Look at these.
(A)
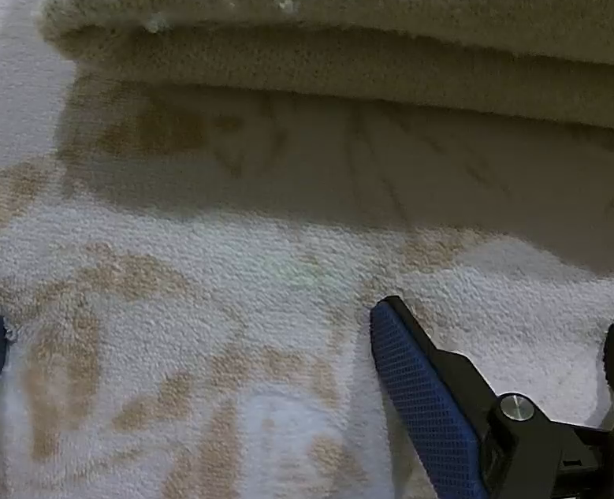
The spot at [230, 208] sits 117 millimetres from the camera.
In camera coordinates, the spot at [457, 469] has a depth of 79 millimetres.
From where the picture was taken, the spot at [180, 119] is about 121 millimetres away.
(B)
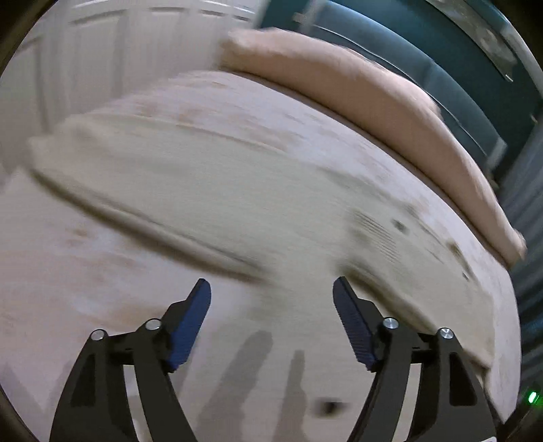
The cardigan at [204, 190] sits 215 millimetres from the camera.
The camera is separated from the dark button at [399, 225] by 285 millimetres.
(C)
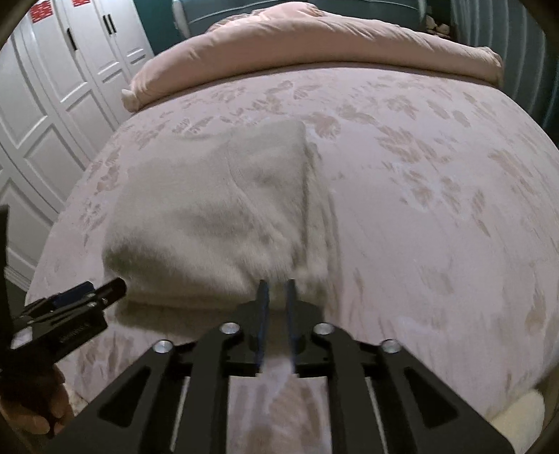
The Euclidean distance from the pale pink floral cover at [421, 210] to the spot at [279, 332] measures 211 millimetres.
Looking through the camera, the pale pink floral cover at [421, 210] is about 229 millimetres away.
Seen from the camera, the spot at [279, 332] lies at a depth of 190 millimetres.
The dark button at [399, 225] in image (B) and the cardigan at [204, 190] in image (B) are 282 millimetres apart.
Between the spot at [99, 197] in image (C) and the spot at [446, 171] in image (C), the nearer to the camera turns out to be the spot at [446, 171] in image (C).
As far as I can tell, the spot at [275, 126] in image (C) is 270 millimetres from the camera.
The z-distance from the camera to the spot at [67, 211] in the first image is 108 millimetres.
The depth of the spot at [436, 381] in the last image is 45 millimetres.
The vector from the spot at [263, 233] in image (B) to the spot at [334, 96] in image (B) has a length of 509 millimetres.
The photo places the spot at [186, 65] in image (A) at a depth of 102 millimetres.
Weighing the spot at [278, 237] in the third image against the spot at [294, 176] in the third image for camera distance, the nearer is the spot at [278, 237] in the third image.
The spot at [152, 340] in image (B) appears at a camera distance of 62 millimetres.
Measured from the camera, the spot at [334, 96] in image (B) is 489 millimetres away.
